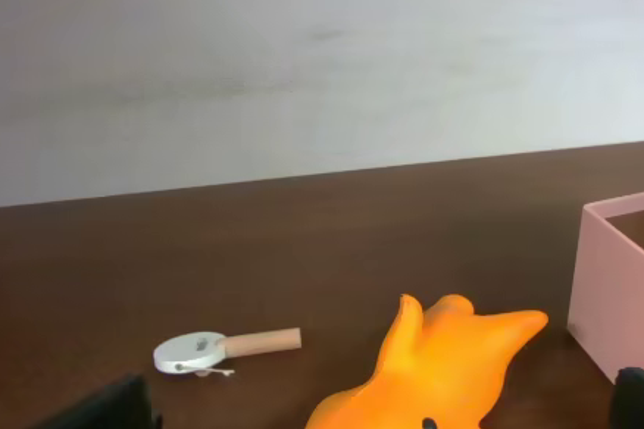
### Of the two ends of the x-interval covering the orange toy and the tan wooden handle, which, left or right, is set by the orange toy?
Right

### Sweeping your eyes left to right across the picture, which one do you see second, the tan wooden handle or the orange toy?
The orange toy

### Using a depth slice that isolates whichever of the orange toy and the tan wooden handle is nearer, would the slice contain the tan wooden handle?
No

### Suppose a depth-based mist overlay is applied to the picture. Which of the tan wooden handle or the orange toy would be hidden more by the mist?
The tan wooden handle

